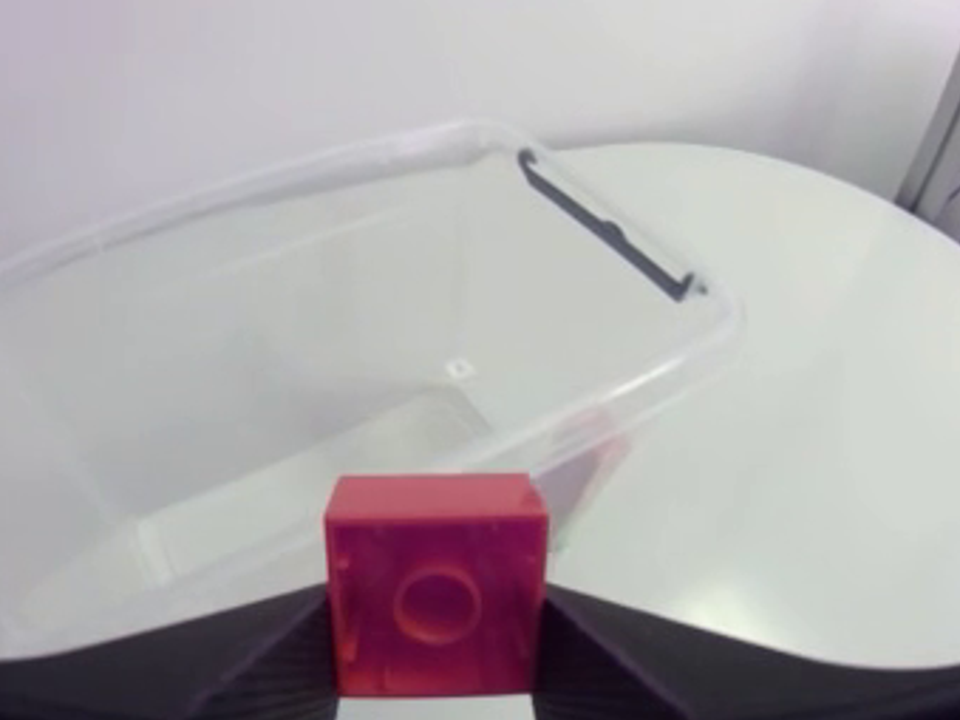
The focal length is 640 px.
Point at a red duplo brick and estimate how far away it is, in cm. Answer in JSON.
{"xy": [434, 565], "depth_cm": 9.2}
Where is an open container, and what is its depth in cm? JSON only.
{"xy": [683, 316], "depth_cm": 25.0}
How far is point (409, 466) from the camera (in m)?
0.386
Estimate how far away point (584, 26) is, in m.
0.569
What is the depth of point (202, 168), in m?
0.522
